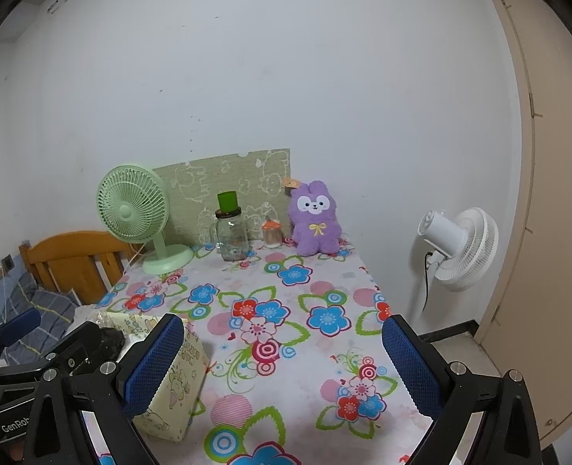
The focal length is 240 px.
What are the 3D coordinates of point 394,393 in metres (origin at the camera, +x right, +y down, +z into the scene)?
(0.153, 0.220, 0.252)

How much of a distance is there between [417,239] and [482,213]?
0.295 meters

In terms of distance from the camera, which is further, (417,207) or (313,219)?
(417,207)

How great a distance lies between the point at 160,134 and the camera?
2.151ft

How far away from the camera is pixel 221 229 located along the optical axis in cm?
63.9

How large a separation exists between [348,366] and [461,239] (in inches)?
22.55

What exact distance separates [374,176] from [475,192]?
0.493 metres

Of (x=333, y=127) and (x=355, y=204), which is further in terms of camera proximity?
(x=355, y=204)

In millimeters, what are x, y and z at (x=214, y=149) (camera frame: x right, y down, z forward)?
(-220, -261, 690)

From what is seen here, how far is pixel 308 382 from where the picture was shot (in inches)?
11.60

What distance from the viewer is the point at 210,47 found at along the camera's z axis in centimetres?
56.0

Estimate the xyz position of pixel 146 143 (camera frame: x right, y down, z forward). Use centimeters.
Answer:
(-46.1, -30.5, 66.2)

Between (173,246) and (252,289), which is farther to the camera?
(173,246)

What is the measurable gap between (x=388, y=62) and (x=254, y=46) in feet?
1.417

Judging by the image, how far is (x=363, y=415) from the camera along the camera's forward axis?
0.231m

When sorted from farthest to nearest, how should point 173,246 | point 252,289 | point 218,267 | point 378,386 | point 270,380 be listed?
point 173,246 → point 218,267 → point 252,289 → point 270,380 → point 378,386

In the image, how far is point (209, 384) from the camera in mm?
295

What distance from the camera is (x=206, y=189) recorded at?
0.735 metres

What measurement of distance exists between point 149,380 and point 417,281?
3.403 feet

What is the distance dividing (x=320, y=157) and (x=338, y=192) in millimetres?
126

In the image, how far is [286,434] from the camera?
218 mm

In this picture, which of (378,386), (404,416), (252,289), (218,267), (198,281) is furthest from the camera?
(218,267)

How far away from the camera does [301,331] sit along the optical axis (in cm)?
39.6
